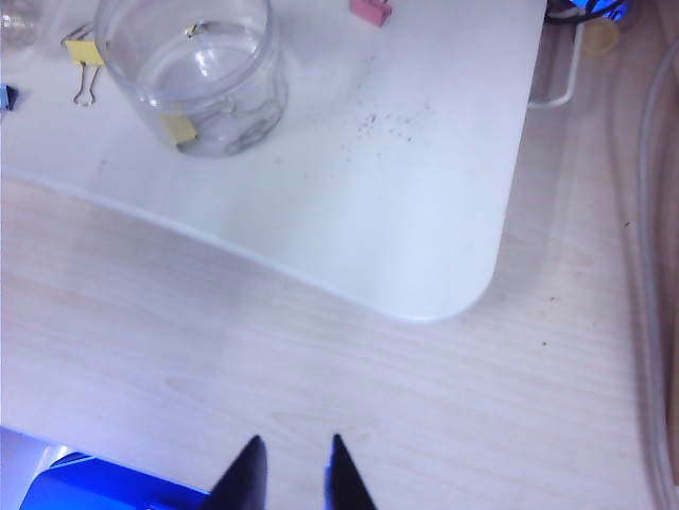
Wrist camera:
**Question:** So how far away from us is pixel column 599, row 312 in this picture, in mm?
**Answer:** 340 millimetres

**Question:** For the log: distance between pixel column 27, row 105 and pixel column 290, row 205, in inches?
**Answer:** 7.6 inches

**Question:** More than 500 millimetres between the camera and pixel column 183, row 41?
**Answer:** no

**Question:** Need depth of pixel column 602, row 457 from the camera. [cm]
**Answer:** 31.2 centimetres

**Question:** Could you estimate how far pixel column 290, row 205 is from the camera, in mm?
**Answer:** 302 millimetres

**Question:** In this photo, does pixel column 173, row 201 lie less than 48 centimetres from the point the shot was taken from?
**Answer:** yes

